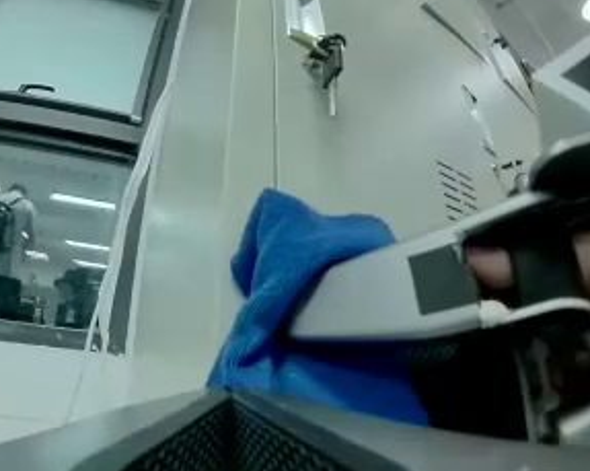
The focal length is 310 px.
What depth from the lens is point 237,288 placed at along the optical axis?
0.141m

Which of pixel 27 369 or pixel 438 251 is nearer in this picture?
pixel 438 251

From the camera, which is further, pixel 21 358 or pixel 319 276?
pixel 21 358

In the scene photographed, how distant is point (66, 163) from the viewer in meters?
0.786

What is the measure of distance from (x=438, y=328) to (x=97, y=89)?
1.184 meters

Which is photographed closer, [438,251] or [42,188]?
[438,251]

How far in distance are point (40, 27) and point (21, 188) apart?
71.4cm

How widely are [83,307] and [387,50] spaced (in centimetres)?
87.8

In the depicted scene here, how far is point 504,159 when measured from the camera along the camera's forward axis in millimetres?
414

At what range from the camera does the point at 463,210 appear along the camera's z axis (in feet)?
0.950

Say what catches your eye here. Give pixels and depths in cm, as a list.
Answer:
- cloth (290, 301): 10.9 cm

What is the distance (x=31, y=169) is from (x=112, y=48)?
23.23 inches

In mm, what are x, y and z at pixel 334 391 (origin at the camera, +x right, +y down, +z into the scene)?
(16, 56, 107)

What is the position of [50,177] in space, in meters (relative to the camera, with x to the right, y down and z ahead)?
(-0.733, -0.180, 0.749)

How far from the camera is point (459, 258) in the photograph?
0.086 metres

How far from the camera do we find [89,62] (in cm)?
88.3

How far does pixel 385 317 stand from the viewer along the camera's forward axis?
0.094 m

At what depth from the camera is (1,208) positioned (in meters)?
0.648
